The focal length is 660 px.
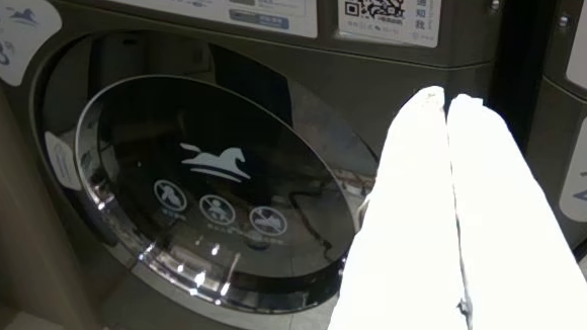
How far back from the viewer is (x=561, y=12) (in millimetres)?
569

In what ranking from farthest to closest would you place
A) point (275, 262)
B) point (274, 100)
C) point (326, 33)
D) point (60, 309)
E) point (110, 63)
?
1. point (60, 309)
2. point (275, 262)
3. point (110, 63)
4. point (274, 100)
5. point (326, 33)

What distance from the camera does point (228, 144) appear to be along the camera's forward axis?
85.0 cm

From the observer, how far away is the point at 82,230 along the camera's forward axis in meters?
1.11

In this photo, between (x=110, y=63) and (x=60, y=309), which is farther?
(x=60, y=309)

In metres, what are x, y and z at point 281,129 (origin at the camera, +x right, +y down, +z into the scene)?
(-0.012, -0.043, 0.793)

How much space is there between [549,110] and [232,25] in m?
0.33

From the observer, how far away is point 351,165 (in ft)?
2.57

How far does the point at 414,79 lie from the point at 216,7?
8.40 inches

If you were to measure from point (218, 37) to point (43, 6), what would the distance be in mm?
221

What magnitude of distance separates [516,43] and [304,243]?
1.374 ft

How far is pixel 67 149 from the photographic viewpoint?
0.98 meters

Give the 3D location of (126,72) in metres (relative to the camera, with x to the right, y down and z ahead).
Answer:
(-0.197, -0.111, 0.830)

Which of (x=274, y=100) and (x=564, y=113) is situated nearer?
(x=564, y=113)

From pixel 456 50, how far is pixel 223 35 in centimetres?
24.5

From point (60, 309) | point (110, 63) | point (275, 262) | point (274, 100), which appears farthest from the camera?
point (60, 309)

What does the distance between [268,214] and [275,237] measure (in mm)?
44

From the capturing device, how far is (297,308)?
101.3 centimetres

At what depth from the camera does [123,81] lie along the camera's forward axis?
33.14 inches

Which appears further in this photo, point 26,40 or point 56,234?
point 56,234

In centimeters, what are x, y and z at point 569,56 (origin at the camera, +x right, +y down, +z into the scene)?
(25.2, -10.0, 58.1)

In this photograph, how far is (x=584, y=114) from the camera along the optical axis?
23.73 inches

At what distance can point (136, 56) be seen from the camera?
2.625 feet
